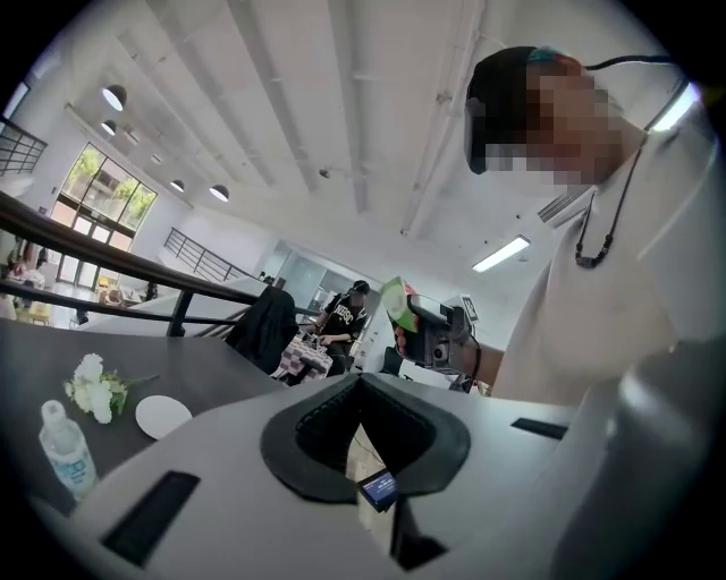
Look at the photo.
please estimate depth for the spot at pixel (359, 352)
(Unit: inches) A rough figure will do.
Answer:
About 145 in
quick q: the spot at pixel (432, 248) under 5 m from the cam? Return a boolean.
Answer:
True
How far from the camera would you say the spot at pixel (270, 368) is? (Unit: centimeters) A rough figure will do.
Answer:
About 92 cm
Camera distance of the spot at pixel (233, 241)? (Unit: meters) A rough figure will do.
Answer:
About 4.00 m
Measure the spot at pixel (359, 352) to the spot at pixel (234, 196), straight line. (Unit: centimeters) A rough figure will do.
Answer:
About 565 cm
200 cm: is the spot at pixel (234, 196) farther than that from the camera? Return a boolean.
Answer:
True
